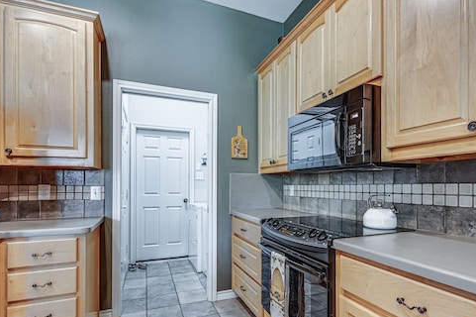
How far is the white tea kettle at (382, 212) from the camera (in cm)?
156.0
